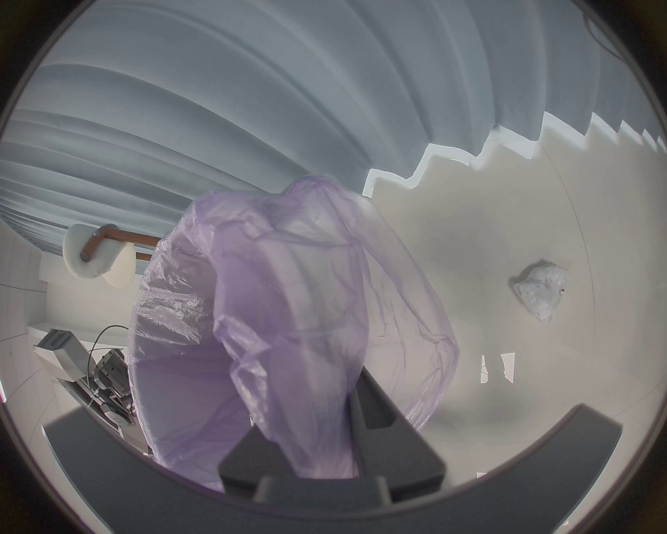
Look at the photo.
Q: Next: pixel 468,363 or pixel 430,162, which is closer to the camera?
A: Pixel 468,363
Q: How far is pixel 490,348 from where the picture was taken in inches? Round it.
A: About 12 inches
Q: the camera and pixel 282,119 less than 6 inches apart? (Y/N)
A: N
